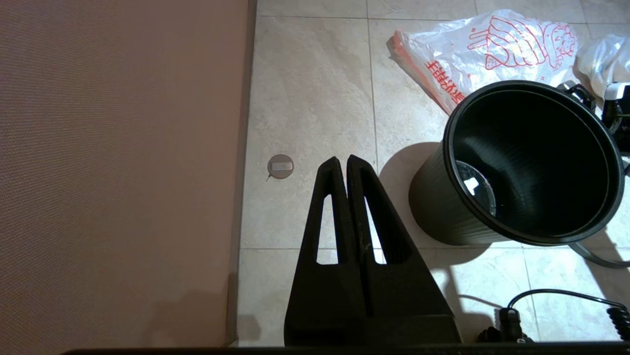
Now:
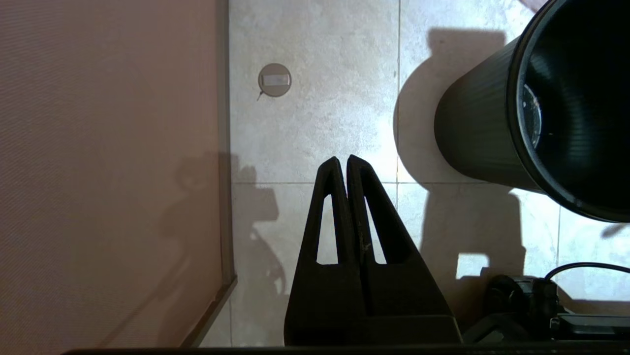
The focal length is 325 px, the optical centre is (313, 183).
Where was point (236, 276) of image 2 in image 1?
[237, 337]
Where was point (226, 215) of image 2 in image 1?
[234, 274]
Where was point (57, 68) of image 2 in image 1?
[161, 118]
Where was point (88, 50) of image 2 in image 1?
[175, 114]
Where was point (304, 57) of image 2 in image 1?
[303, 150]
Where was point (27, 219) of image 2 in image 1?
[135, 192]
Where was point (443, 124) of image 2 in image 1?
[414, 197]
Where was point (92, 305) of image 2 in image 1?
[149, 275]
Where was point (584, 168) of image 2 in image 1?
[527, 222]
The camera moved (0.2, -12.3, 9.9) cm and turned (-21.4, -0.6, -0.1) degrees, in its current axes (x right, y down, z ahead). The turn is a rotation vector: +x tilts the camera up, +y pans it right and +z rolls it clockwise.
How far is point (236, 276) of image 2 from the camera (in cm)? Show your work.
In image 1: (237, 337)
Lens distortion: small
With the camera's turn undone = (237, 337) rotated by (21.4, 0.6, 0.1) degrees = (247, 205)
Parallax in y = 205 - 276 = -71 px
Pixels from centre = 205 - 183 = 22 px
Depth = (focal length * move down - pixels from centre * move ahead) / parallax = (325 * (-12.3) - 22 * 9.9) / (-71) = (-3997.5 - 217.8) / (-71) = -4215.3 / (-71) = 59.4 cm
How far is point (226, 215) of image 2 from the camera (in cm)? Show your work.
In image 1: (234, 274)
Lens distortion: small
With the camera's turn undone = (234, 274) rotated by (21.4, 0.6, 0.1) degrees = (240, 150)
Parallax in y = 150 - 215 = -65 px
Pixels from centre = 150 - 183 = -33 px
Depth = (focal length * move down - pixels from centre * move ahead) / parallax = (325 * (-12.3) - (-33) * 9.9) / (-65) = (-3997.5 - (-326.7)) / (-65) = -3670.8 / (-65) = 56.5 cm
